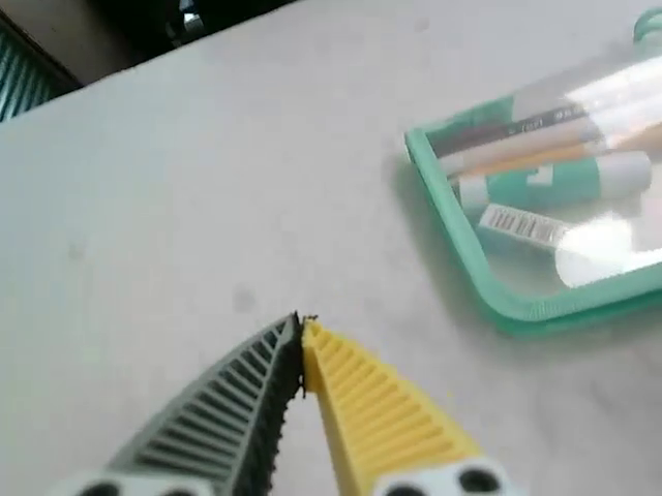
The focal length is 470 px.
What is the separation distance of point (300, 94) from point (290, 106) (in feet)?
0.046

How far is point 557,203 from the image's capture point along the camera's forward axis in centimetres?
23.7

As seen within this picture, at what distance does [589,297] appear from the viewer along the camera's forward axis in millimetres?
198

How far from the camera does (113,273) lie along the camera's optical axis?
0.972 ft

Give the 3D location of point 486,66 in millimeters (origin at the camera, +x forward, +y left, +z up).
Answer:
(309, -103, 120)

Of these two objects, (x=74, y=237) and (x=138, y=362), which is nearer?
(x=138, y=362)

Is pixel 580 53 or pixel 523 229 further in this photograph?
pixel 580 53

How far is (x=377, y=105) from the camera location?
0.318 m

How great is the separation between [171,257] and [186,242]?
0.013 metres

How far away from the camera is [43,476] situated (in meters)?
0.228

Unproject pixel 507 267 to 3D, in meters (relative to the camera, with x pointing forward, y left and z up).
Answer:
(0.222, -0.084, -0.009)

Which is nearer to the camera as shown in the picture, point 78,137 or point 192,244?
point 192,244

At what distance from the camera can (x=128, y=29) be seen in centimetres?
139.9

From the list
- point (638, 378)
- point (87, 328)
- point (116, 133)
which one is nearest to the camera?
point (638, 378)

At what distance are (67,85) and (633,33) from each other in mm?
1073

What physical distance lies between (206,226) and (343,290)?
109mm

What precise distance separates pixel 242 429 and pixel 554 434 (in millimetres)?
139

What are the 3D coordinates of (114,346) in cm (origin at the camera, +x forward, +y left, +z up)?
(26.2, 12.1, -5.5)

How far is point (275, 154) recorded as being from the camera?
0.319 m

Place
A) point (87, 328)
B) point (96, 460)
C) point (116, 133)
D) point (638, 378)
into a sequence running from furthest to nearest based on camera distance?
1. point (116, 133)
2. point (87, 328)
3. point (96, 460)
4. point (638, 378)

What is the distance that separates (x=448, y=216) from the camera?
234 mm

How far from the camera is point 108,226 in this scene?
324 mm

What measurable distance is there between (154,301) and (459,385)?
0.582 feet
